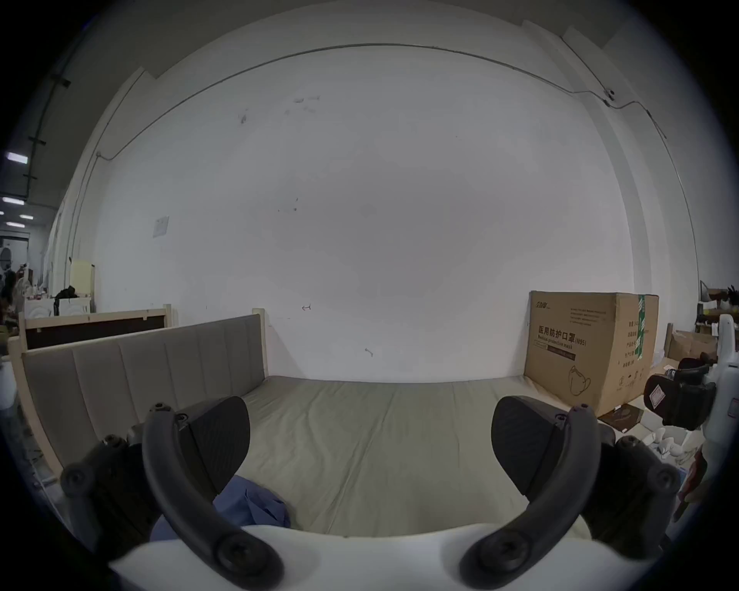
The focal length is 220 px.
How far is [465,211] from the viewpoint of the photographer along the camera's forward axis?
1063mm

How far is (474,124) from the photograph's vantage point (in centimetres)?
103.6

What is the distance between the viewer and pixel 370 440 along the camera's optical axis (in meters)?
0.601

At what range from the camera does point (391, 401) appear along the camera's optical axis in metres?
0.883

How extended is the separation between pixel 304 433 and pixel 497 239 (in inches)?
50.31

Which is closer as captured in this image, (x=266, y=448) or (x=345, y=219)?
(x=266, y=448)

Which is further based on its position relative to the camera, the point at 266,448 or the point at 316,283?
the point at 316,283

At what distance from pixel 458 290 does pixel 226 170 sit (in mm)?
1698

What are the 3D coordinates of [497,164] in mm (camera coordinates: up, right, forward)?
(812, 781, 1036)

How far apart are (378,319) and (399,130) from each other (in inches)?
44.87

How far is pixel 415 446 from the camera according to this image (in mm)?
562

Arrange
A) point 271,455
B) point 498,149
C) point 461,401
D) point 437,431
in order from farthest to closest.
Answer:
point 498,149 > point 461,401 > point 437,431 > point 271,455

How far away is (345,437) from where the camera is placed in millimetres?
614

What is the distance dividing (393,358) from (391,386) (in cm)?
14.9

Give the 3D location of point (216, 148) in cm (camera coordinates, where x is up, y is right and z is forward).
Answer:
(115.7, -119.5, 116.4)

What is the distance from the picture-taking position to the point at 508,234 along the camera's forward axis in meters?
1.048

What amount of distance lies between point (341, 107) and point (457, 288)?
4.528 feet

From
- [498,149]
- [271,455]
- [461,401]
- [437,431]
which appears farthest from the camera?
[498,149]

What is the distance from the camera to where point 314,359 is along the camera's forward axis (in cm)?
113.4

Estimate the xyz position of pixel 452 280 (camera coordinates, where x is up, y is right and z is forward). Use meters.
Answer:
(0.082, 0.424, 1.078)

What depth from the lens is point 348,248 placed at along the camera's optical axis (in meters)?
1.110

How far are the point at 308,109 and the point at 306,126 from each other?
0.589ft

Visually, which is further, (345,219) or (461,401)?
(345,219)
